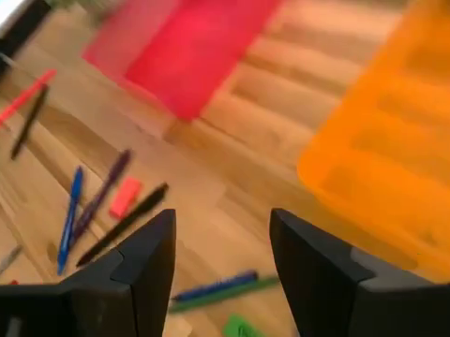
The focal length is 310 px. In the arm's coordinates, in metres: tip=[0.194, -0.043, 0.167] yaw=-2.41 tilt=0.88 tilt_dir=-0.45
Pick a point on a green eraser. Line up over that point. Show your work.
Green eraser: at (236, 322)
Spot straight below the gripper: (301, 273)
Offset right in the image ≈ -0.060 m
Offset up in the image ≈ -0.039 m
Image right, in the arm's axes = (cos(yaw), sin(yaw)) = (cos(-2.41), sin(-2.41)) = (-0.744, -0.668)
Image up, in the arm's axes = (-sin(yaw), cos(yaw)) = (0.668, -0.744)
Move = offset right × image right + offset up × image up = -0.060 × (-0.744, -0.668) + (-0.039) × (0.668, -0.744) = (0.019, 0.069) m
Goal = tip + move = (0.194, -0.043) + (0.019, 0.069) = (0.213, 0.026) m
Length of the move = √(0.019² + 0.069²) = 0.072 m
Lined up before moving (within 0.02 m)? 0.072 ≥ 0.02, so no
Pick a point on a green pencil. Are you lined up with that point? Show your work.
Green pencil: at (270, 281)
Spot straight below the gripper: (301, 273)
Offset right in the image ≈ -0.027 m
Offset up in the image ≈ -0.005 m
Image right, in the arm's axes = (cos(yaw), sin(yaw)) = (cos(-2.41), sin(-2.41)) = (-0.744, -0.668)
Image up, in the arm's axes = (-sin(yaw), cos(yaw)) = (0.668, -0.744)
Move = offset right × image right + offset up × image up = -0.027 × (-0.744, -0.668) + (-0.005) × (0.668, -0.744) = (0.017, 0.022) m
Goal = tip + move = (0.194, -0.043) + (0.017, 0.022) = (0.211, -0.021) m
Length of the move = √(0.017² + 0.022²) = 0.028 m
Lined up (within 0.02 m)? 0.028 ≥ 0.02, so no
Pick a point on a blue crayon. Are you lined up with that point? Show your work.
Blue crayon: at (249, 276)
Spot straight below the gripper: (301, 273)
Offset right in the image ≈ -0.045 m
Offset up in the image ≈ -0.001 m
Image right, in the arm's axes = (cos(yaw), sin(yaw)) = (cos(-2.41), sin(-2.41)) = (-0.744, -0.668)
Image up, in the arm's axes = (-sin(yaw), cos(yaw)) = (0.668, -0.744)
Move = offset right × image right + offset up × image up = -0.045 × (-0.744, -0.668) + (-0.001) × (0.668, -0.744) = (0.033, 0.031) m
Goal = tip + move = (0.194, -0.043) + (0.033, 0.031) = (0.227, -0.012) m
Length of the move = √(0.033² + 0.031²) = 0.045 m
Lined up (within 0.02 m)? 0.045 ≥ 0.02, so no
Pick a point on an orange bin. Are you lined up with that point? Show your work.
Orange bin: at (395, 168)
Spot straight below the gripper: (301, 273)
Offset right in the image ≈ 0.090 m
Offset up in the image ≈ 0.084 m
Image right, in the arm's axes = (cos(yaw), sin(yaw)) = (cos(-2.41), sin(-2.41)) = (-0.744, -0.668)
Image up, in the arm's axes = (-sin(yaw), cos(yaw)) = (0.668, -0.744)
Move = offset right × image right + offset up × image up = 0.090 × (-0.744, -0.668) + 0.084 × (0.668, -0.744) = (-0.011, -0.123) m
Goal = tip + move = (0.194, -0.043) + (-0.011, -0.123) = (0.183, -0.166) m
Length of the move = √((-0.011)² + (-0.123)²) = 0.123 m
Lined up (within 0.02 m)? 0.123 ≥ 0.02, so no
